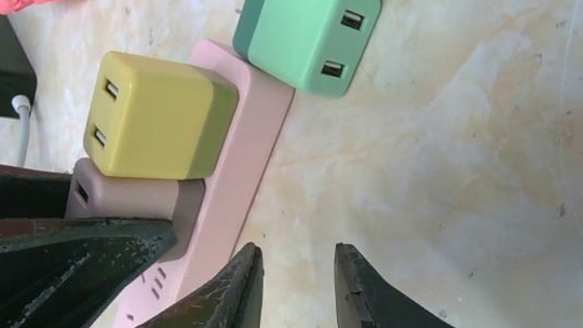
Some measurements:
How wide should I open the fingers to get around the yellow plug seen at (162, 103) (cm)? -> I'd say 4.9 cm.
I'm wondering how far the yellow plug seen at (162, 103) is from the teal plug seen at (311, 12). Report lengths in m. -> Best guess: 0.059 m.
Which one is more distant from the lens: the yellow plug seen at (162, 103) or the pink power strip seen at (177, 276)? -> That would be the pink power strip.
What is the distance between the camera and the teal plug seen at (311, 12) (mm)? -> It's 157 mm away.
